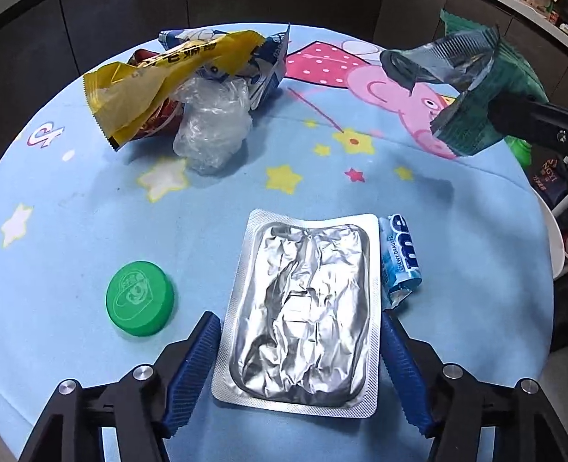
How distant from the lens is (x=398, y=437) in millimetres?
101

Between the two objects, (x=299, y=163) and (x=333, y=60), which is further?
(x=333, y=60)

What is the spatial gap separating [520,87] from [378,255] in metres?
0.105

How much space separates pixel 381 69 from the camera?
29.1 centimetres

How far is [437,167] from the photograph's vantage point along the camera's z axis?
0.200 meters

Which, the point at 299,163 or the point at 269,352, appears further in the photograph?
the point at 299,163

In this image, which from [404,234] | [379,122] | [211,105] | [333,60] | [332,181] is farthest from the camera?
[333,60]

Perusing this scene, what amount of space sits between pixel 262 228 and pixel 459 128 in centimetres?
11.4

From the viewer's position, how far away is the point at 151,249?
0.152 meters

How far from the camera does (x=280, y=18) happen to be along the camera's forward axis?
80.6 cm

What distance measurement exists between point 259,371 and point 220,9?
0.922 metres

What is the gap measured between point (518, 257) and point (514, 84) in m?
0.138

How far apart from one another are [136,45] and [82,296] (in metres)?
0.740

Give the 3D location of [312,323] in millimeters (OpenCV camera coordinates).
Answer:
(11, 37, 109)

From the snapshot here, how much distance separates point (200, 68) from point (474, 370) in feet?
0.778

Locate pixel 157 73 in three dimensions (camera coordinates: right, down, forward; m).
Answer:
(-0.072, -0.089, 0.131)

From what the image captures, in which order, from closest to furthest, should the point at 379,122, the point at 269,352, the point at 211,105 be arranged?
1. the point at 269,352
2. the point at 211,105
3. the point at 379,122

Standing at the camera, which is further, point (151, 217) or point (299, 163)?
point (299, 163)

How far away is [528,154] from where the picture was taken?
2.207ft

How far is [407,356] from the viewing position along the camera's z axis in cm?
7.7

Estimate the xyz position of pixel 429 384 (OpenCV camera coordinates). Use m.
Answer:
(0.040, 0.043, 0.064)

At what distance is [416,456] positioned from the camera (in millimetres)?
94

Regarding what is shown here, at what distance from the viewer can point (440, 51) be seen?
9.5 centimetres
